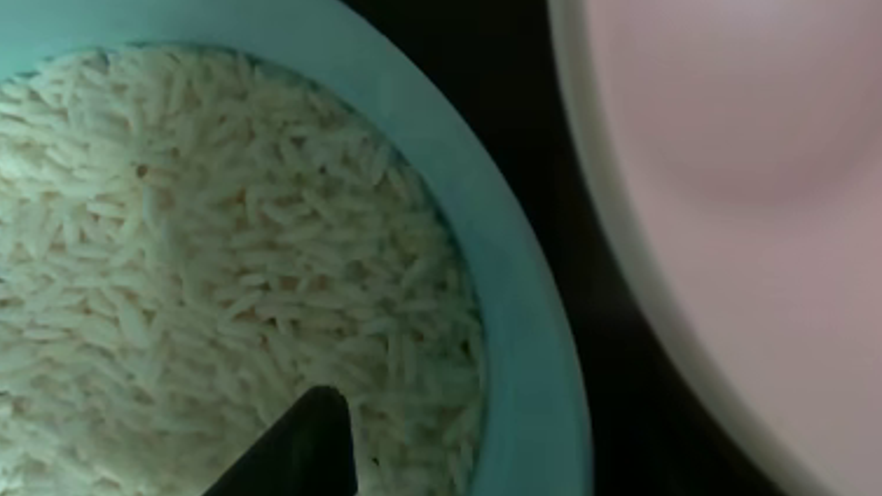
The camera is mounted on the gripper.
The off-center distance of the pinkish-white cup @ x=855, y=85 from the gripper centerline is 0.058 meters to the right.
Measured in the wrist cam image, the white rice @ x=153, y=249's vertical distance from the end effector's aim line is 0.009 meters up.
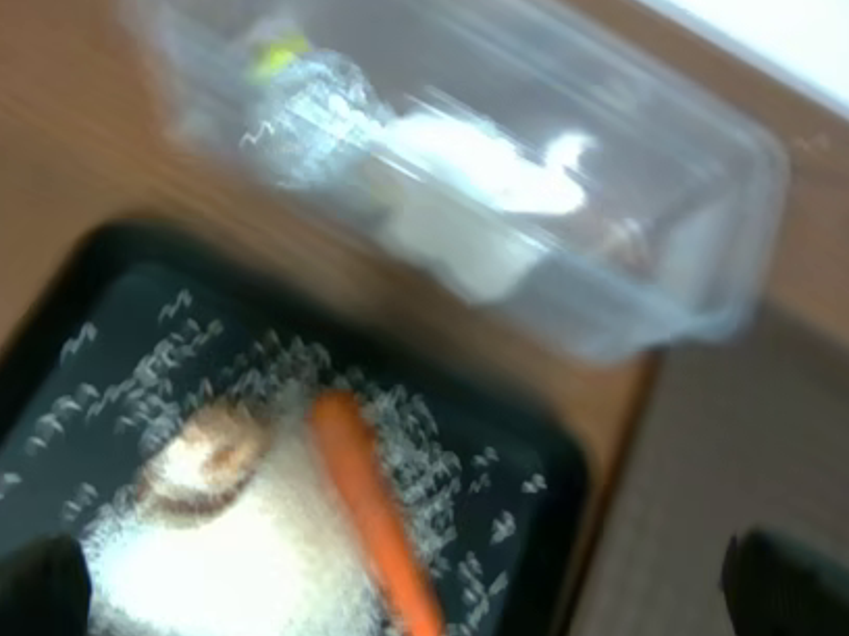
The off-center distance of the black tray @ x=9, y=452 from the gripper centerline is 0.180 meters to the left.
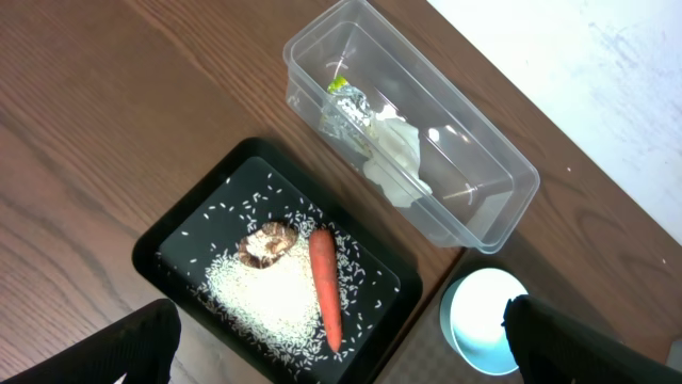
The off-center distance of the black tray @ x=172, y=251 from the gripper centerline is 0.184 meters to the left.
